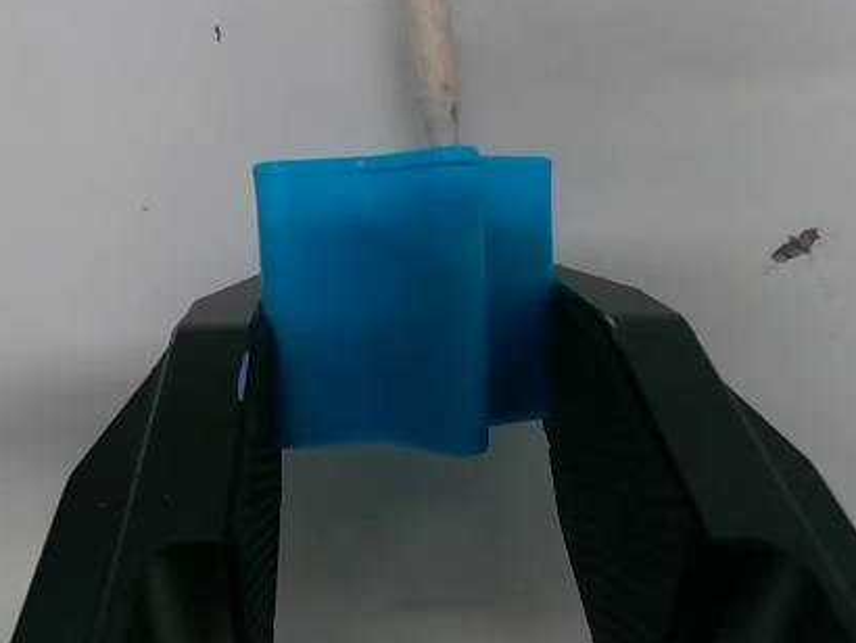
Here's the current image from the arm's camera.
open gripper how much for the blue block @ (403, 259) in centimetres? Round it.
Looks like 3 cm.
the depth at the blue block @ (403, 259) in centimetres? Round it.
I'd say 8 cm.
